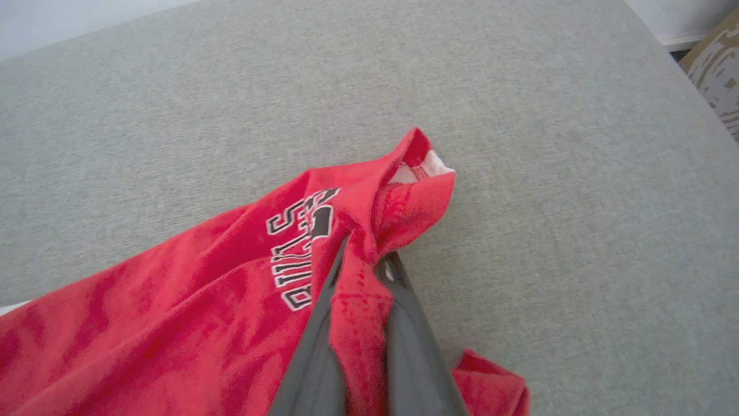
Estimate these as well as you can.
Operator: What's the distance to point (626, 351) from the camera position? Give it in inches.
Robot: ~5.2 in
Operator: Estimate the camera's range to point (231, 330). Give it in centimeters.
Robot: ~12.6 cm
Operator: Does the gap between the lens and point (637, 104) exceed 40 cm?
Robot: no
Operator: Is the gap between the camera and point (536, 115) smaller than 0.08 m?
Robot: no
